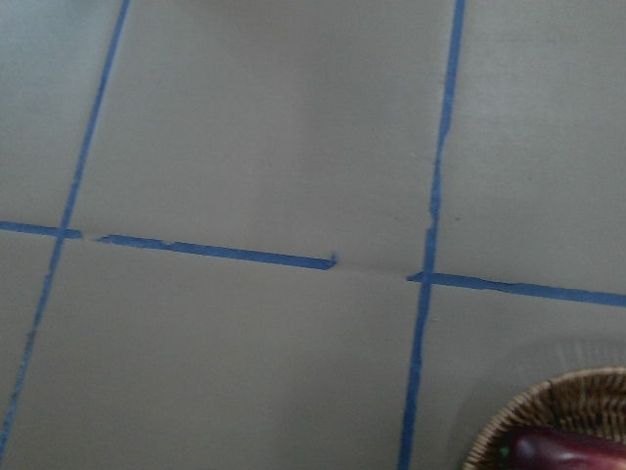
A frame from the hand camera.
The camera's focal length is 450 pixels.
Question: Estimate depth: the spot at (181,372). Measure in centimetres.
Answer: 43.5 centimetres, roughly.

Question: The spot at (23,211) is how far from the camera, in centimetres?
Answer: Somewhere near 51.6 centimetres.

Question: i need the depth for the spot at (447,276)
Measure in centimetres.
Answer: Close to 40.7 centimetres.

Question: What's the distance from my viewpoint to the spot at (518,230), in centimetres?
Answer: 40.4 centimetres or so.

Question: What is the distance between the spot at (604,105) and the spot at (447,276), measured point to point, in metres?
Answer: Around 0.216 metres, point to point.

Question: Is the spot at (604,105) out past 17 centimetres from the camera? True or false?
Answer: true

